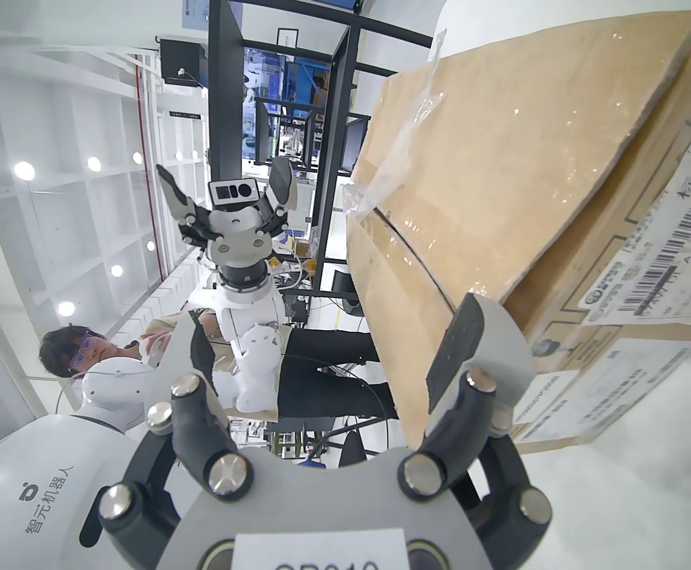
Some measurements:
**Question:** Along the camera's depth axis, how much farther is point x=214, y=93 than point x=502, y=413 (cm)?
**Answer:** roughly 55.7 cm

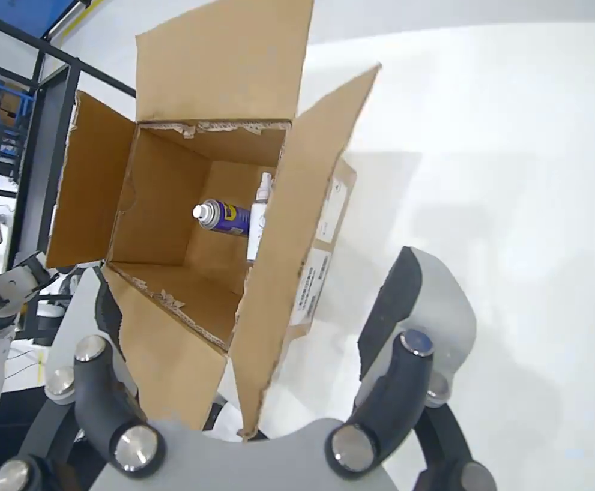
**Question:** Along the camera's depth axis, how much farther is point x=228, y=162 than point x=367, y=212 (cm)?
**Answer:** roughly 12.6 cm

